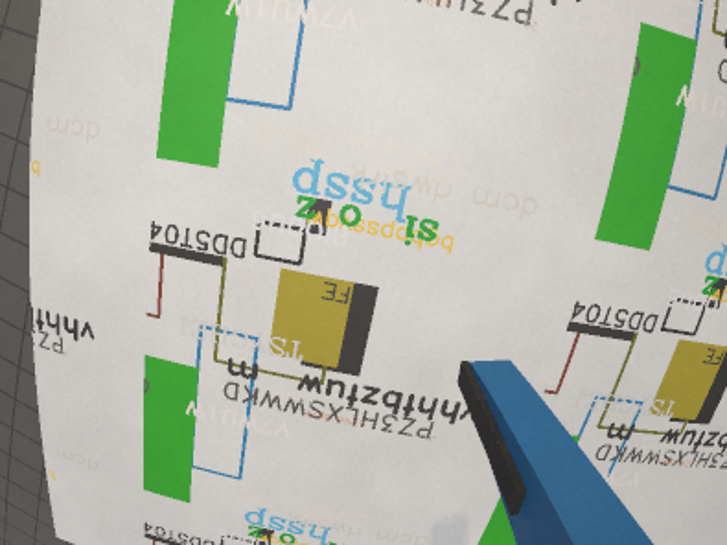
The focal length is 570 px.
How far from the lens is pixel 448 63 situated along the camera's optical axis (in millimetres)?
97

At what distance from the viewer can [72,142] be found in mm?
105

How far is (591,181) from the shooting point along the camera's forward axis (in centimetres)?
10.3

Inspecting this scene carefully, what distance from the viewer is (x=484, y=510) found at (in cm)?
13.2

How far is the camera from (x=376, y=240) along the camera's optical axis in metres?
0.109

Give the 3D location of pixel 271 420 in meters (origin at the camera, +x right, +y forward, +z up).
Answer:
(-0.020, 0.125, -0.034)

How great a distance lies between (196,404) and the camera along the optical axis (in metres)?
0.125

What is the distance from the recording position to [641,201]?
104 mm

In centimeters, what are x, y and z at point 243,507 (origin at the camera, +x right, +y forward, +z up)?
(-2.9, 13.5, -6.0)

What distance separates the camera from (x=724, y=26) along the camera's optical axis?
0.091 meters

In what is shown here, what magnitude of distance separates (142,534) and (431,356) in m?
0.099

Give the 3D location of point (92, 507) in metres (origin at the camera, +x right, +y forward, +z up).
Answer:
(-0.075, 0.141, -0.069)

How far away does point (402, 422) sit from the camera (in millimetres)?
123
